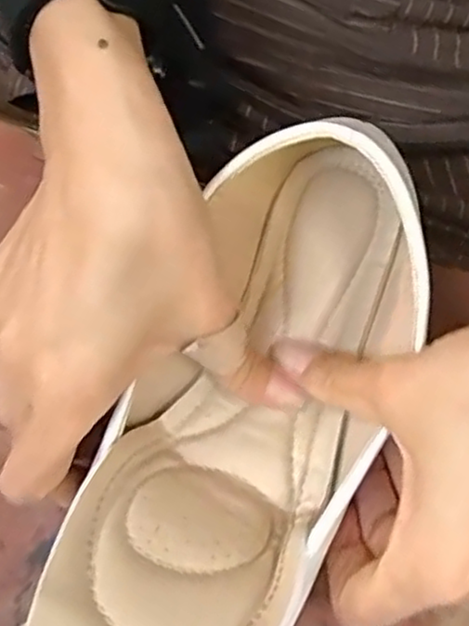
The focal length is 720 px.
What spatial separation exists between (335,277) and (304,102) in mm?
106

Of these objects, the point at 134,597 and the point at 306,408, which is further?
the point at 306,408

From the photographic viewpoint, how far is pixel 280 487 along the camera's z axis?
26.6cm

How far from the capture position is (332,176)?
0.952ft

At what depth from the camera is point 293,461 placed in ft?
0.89

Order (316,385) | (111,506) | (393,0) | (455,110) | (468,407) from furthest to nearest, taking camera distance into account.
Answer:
(455,110), (393,0), (316,385), (111,506), (468,407)

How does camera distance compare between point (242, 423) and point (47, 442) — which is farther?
point (242, 423)

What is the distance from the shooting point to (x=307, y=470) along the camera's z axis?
0.880 feet

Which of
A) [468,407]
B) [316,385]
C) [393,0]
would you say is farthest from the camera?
[393,0]

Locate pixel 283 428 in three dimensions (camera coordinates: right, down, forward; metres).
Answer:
(0.018, 0.042, 0.274)

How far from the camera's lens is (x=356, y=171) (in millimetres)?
290

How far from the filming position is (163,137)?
22.4 cm

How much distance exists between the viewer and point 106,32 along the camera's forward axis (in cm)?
22.2

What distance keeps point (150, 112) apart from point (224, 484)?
0.13 metres

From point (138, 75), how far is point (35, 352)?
9.3 centimetres

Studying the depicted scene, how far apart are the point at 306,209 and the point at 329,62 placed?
0.305 ft

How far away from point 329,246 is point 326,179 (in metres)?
0.03

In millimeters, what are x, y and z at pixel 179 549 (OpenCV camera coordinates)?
(-17, 72, 231)

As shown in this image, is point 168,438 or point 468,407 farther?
point 168,438

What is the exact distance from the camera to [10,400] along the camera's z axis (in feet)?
0.82

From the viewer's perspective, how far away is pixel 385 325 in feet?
0.91

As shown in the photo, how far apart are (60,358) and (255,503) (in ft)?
0.29

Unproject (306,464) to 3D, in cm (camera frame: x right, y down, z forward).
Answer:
(2.6, 5.4, 26.9)
